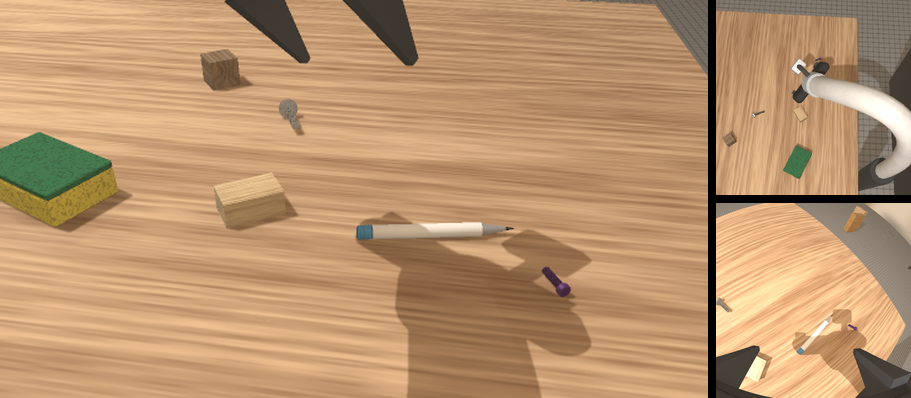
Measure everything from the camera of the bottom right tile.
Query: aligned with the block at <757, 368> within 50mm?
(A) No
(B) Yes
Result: A
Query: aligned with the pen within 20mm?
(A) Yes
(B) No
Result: B
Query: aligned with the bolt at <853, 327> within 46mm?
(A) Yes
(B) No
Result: B
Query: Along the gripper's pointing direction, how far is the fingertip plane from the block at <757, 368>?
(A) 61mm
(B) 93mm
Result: A
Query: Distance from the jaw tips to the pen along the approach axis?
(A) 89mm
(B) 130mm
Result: B
